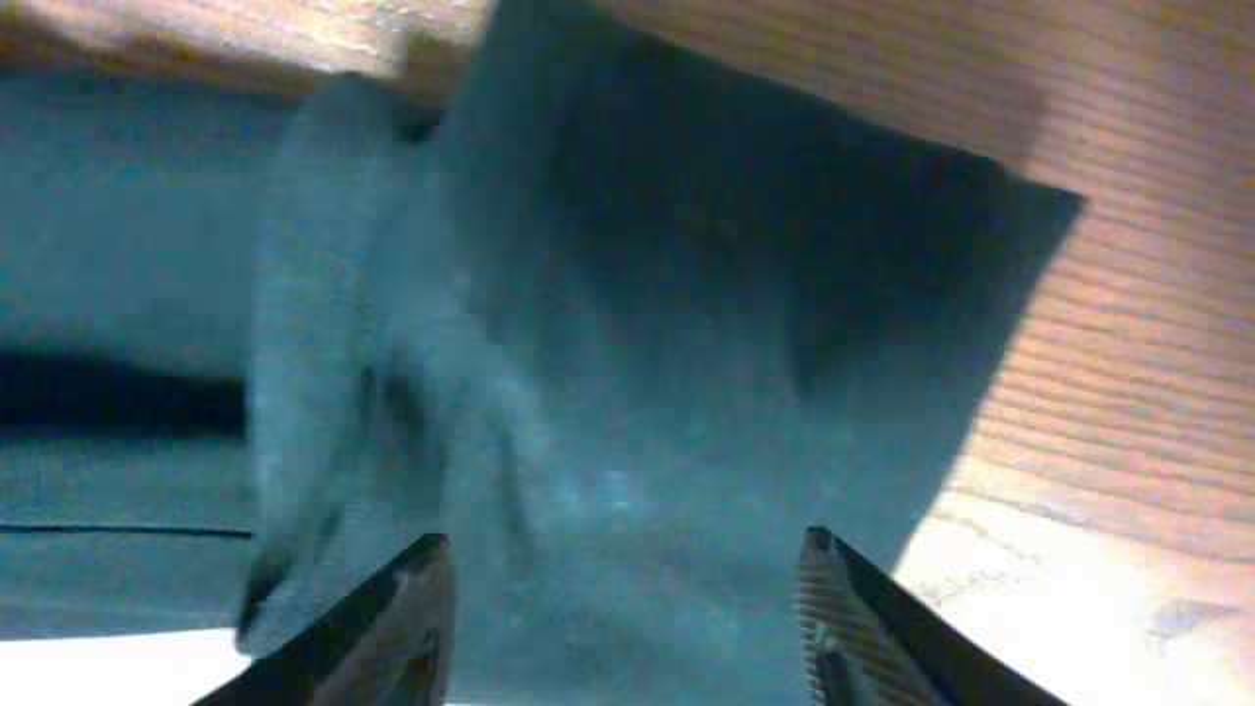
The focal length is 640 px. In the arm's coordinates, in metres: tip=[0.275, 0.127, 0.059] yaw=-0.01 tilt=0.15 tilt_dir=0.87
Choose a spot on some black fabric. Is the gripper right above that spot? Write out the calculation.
Black fabric: at (630, 310)
Spot straight below the gripper: (595, 406)
Offset right in the picture ≈ 0.008 m
Offset up in the picture ≈ 0.024 m
Picture right, in the arm's axes = (cos(yaw), sin(yaw)) = (cos(-0.01), sin(-0.01)) = (1.000, -0.010)
Picture up, in the arm's axes = (-sin(yaw), cos(yaw)) = (0.010, 1.000)
Move = offset right × picture right + offset up × picture up = 0.008 × (1.000, -0.010) + 0.024 × (0.010, 1.000) = (0.008, 0.024) m
Goal = tip + move = (0.275, 0.127) + (0.008, 0.024) = (0.283, 0.151) m
Length of the move = √(0.008² + 0.024²) = 0.025 m
Lined up (within 0.02 m)? 0.025 ≥ 0.02, so no
